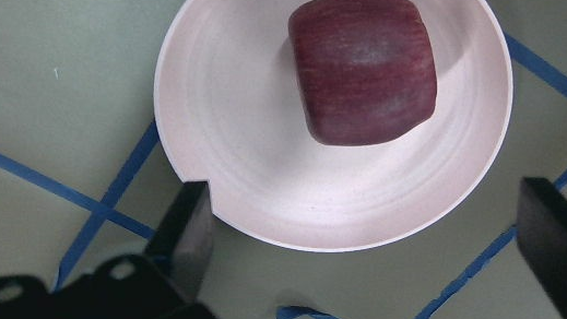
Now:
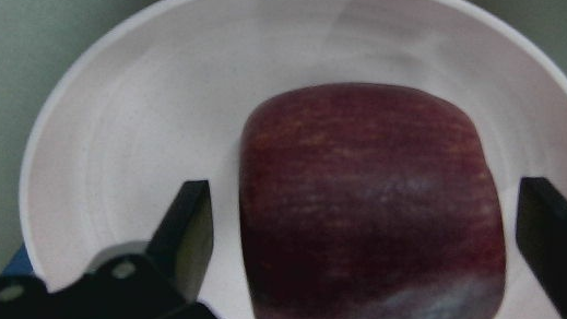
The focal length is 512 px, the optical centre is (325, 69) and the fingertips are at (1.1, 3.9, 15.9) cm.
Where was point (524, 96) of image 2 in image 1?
out of view
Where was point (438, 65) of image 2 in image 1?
out of view
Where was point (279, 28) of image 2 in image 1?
out of view
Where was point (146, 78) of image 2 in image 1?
[223, 11]
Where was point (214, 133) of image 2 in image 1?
[265, 45]
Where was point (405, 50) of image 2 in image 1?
out of view
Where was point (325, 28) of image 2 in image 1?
out of view
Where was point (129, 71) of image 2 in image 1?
[214, 6]
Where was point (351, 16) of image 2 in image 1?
out of view
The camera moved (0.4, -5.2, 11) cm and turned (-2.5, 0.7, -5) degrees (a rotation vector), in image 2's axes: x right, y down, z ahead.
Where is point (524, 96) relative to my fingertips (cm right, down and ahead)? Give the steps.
Same point in image 1: out of view, so can't triangulate
Depth by eye ~ 16.2 cm
Right of the camera = (x - centre x) * depth / focal length = (524 - 325) * 16.2 / 512 = 6.3 cm
Down from the camera = (y - centre y) * depth / focal length = (96 - 69) * 16.2 / 512 = 0.9 cm
From the fingertips = (right, down, depth) - fingertips = (6.3, 0.9, 16.2) - (1.1, 3.9, 15.9) = (5.2, -3.0, 0.3) cm
If I closed now, would that point be between the fingertips? no
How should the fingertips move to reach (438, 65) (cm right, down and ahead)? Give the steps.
Same point in image 1: out of view, so can't triangulate
Depth by eye ~ 16.8 cm
Right of the camera = (x - centre x) * depth / focal length = (438 - 325) * 16.8 / 512 = 3.7 cm
Down from the camera = (y - centre y) * depth / focal length = (65 - 69) * 16.8 / 512 = -0.1 cm
From the fingertips = (right, down, depth) - fingertips = (3.7, -0.1, 16.8) - (1.1, 3.9, 15.9) = (2.6, -4.0, 0.9) cm
If I closed now, would that point be between the fingertips? no
